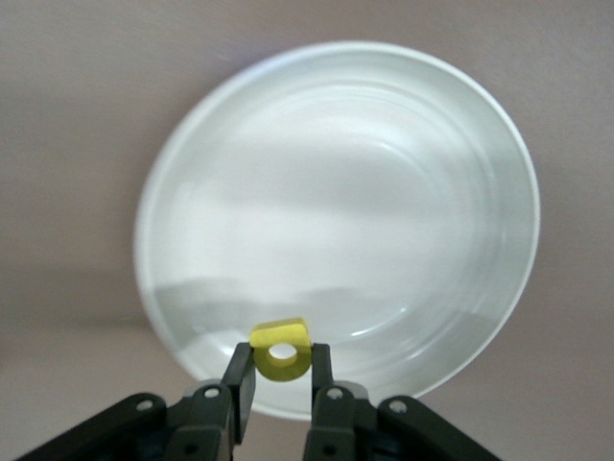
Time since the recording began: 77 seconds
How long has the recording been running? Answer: It has been running for 77 seconds.
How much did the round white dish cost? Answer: I can't tell its price from a photo.
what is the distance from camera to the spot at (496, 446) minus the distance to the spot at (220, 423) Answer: By about 0.175 m.
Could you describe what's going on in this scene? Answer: A black gripper reaches in from the bottom of the view, with a small yellow piece that has a round hole between its fingers. Beyond it, a shallow round white dish sits on a plain, brownish-grey surface.
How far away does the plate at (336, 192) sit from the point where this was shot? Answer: Somewhere near 0.190 m.
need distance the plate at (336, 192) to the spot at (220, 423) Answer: 0.120 m or so.
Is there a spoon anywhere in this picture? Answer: No, there isn't.
